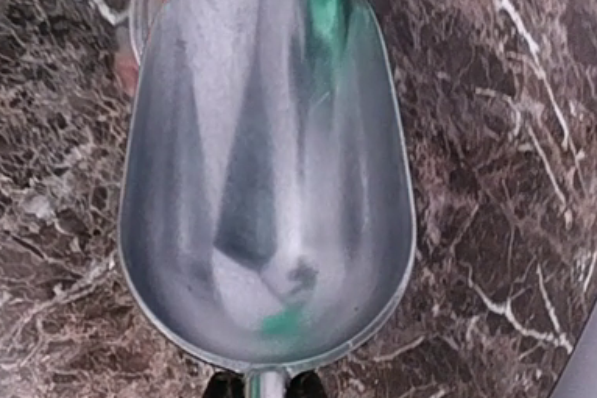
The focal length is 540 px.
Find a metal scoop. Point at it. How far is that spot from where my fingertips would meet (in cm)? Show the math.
Where the fingertips would meet: pixel (263, 394), depth: about 9.4 cm
Metal scoop: pixel (268, 169), depth: about 10.1 cm
Ahead = object depth - fingertip depth = 10.1 - 9.4 = 0.7 cm
Right of the fingertips: about 0.1 cm
Down from the fingertips: about -4.3 cm
Straight-line distance = sqrt(ahead^2 + right^2 + down^2) = sqrt(0.7^2 + 0.1^2 + (-4.3)^2) = 4.4 cm
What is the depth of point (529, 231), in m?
0.370
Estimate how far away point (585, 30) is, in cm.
42.3
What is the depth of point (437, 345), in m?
0.324
